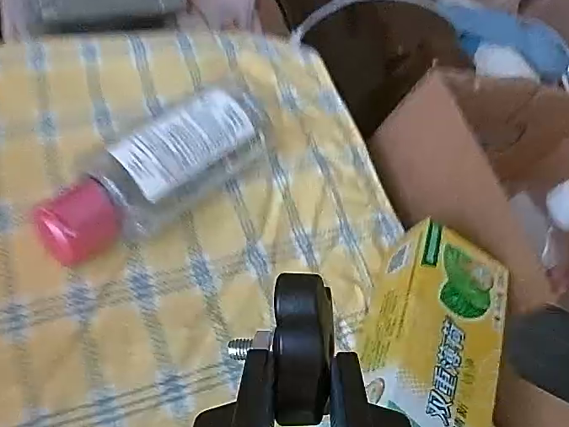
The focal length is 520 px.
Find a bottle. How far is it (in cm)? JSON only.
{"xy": [169, 163], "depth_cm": 21.6}
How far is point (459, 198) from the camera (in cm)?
28.8
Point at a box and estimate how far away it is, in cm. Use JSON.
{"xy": [464, 143], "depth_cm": 28.1}
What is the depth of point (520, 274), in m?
0.257
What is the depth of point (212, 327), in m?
0.223
